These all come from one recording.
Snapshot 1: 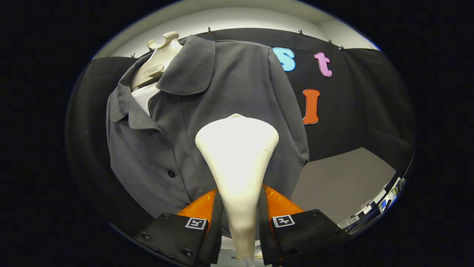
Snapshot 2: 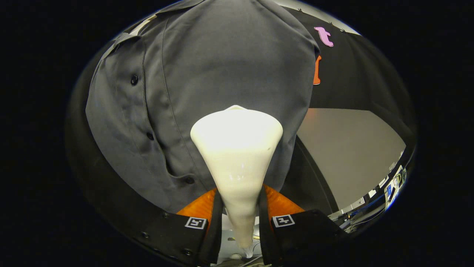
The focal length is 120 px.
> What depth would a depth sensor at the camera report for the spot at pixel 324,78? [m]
0.696 metres
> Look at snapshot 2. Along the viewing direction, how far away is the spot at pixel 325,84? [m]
0.728 metres
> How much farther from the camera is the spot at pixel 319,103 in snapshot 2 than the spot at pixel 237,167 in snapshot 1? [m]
0.727 metres
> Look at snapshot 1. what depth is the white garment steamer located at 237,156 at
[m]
0.120 metres
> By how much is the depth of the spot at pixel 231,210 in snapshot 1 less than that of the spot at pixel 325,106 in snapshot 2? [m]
0.755 metres
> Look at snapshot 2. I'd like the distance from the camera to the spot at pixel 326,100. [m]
0.818 metres
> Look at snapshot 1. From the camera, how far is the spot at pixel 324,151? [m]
0.981 metres
